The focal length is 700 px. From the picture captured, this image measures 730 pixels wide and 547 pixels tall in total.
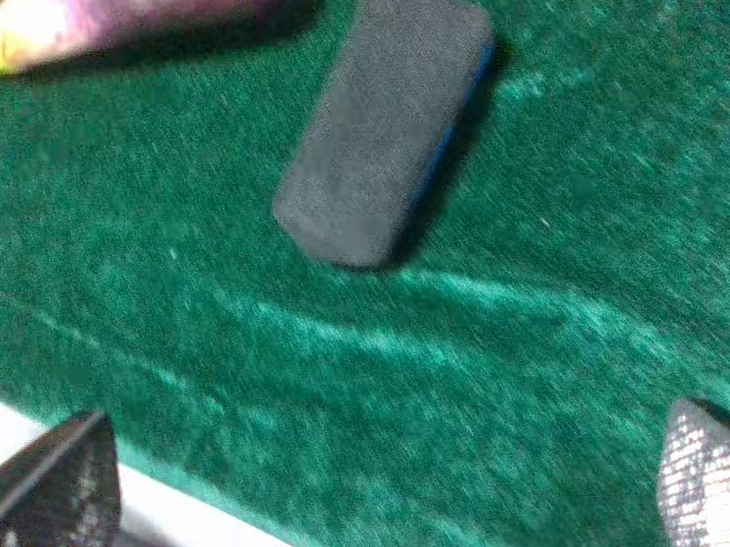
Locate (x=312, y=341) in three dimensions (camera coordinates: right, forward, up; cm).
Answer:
(-2.5, 33.4, -3.3)

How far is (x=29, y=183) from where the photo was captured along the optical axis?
349 millimetres

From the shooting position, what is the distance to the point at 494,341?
31.6 centimetres

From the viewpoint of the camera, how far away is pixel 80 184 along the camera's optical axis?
34.3cm

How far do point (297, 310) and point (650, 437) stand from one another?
0.167m

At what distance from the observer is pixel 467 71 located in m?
0.273

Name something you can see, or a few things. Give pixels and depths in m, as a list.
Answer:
- eraser (384, 126): 0.280 m

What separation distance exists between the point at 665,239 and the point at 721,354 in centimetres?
5.4

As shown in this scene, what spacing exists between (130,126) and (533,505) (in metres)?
0.258

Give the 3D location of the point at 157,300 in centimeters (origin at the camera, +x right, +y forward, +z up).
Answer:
(-10.2, 34.7, -1.4)

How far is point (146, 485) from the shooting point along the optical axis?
0.370 metres

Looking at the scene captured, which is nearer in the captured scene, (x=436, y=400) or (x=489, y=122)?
(x=489, y=122)

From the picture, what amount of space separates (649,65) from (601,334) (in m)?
0.112

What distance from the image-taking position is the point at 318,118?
0.287m

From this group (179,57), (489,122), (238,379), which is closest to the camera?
(489,122)

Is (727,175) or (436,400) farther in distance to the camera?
(436,400)

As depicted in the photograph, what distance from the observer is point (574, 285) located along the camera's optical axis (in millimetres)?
304

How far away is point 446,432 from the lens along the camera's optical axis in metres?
0.328
